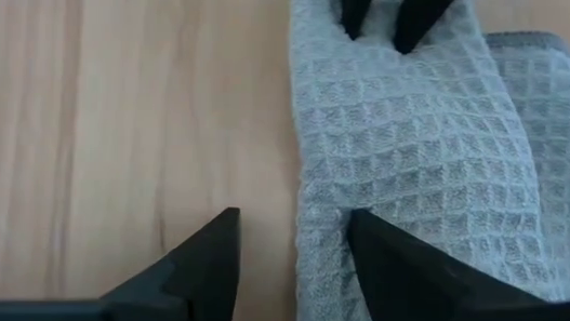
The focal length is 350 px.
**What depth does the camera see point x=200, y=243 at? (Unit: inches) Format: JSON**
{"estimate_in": 3.0}

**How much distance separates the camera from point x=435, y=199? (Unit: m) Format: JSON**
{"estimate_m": 0.106}

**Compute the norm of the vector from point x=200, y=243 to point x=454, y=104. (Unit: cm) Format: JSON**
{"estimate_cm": 9.2}

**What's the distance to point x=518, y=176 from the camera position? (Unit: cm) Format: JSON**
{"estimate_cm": 11.2}

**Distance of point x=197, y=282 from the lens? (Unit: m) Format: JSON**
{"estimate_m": 0.062}

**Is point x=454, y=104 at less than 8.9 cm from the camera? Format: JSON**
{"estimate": false}

